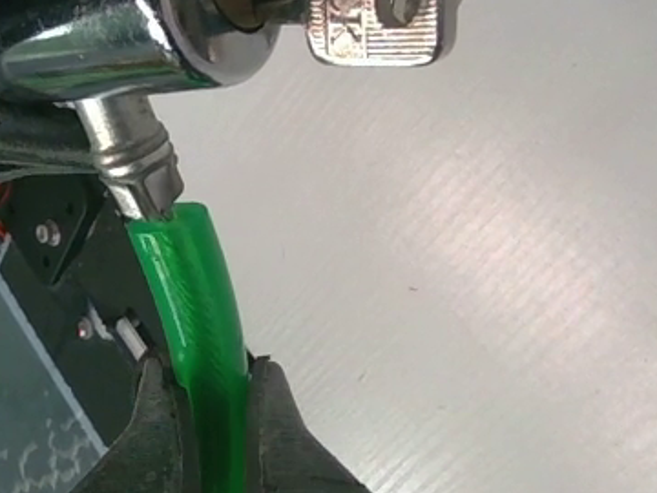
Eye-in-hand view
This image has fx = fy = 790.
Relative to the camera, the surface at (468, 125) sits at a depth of 26.1 cm.
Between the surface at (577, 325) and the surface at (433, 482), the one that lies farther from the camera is the surface at (433, 482).
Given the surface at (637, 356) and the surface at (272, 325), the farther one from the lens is the surface at (272, 325).
